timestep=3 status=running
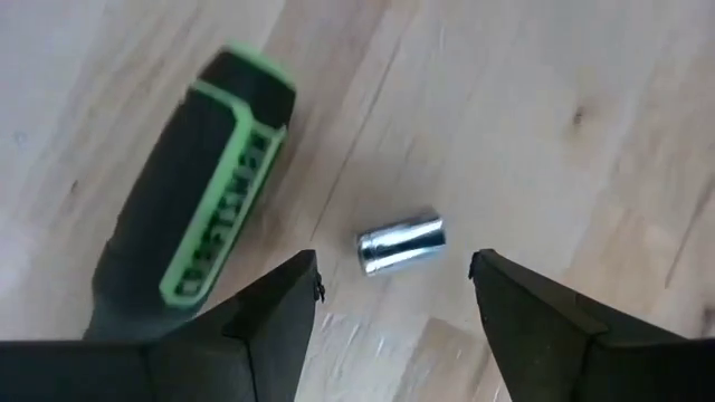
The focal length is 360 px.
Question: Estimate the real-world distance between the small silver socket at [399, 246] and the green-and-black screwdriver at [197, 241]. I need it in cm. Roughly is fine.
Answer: 6 cm.

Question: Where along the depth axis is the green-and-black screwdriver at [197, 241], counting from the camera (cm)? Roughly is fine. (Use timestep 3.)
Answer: 9 cm.

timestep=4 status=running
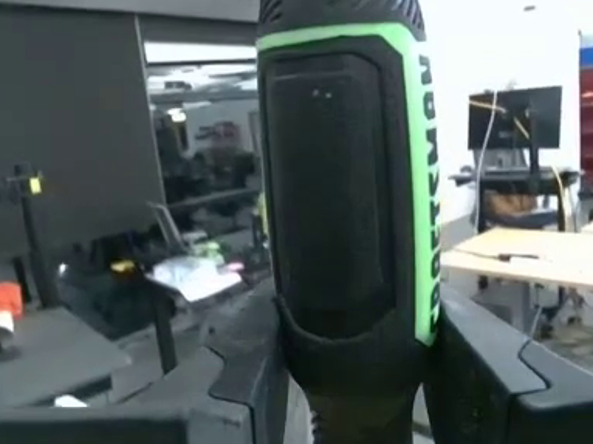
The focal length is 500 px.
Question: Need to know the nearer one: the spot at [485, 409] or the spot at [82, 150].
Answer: The spot at [485, 409].

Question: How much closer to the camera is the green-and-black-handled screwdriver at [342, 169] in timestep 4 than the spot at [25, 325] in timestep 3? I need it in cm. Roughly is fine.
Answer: 2 cm.

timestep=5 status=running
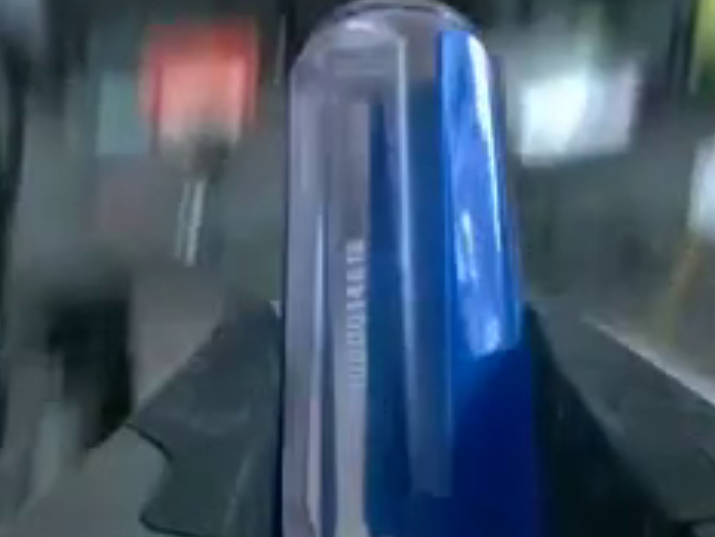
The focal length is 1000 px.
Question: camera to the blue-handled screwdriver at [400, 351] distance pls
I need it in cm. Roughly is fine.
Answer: 9 cm.

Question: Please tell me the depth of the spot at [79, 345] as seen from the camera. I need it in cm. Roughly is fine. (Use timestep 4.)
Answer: 111 cm.

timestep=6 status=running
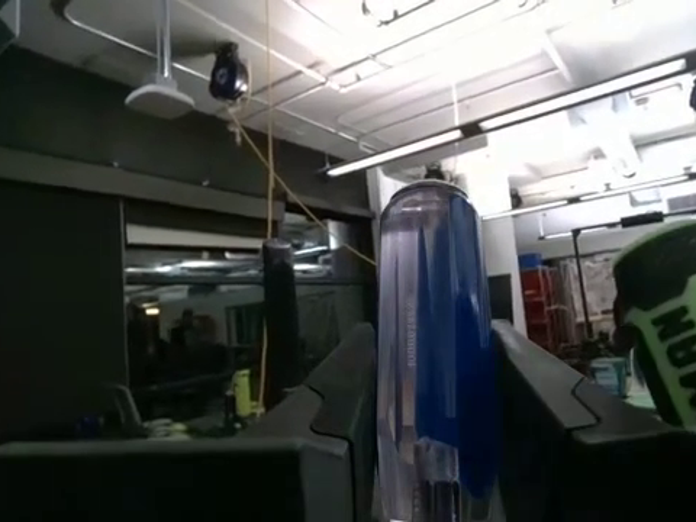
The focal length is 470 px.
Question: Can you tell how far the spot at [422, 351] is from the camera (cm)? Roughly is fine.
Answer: 8 cm.

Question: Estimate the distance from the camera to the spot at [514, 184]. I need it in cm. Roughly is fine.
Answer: 545 cm.

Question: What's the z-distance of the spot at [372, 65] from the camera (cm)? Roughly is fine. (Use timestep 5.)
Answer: 9 cm.

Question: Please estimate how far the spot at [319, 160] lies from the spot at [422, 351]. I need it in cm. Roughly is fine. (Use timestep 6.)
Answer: 513 cm.

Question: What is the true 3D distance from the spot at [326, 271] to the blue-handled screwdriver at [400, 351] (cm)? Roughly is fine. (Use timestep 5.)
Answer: 1 cm.

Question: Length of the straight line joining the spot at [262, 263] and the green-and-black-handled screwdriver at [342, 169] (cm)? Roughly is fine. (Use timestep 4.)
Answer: 251 cm.

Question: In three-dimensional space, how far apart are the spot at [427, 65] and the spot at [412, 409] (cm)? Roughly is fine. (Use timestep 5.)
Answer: 3 cm.

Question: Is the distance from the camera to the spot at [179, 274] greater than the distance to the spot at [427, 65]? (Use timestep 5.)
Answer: Yep.

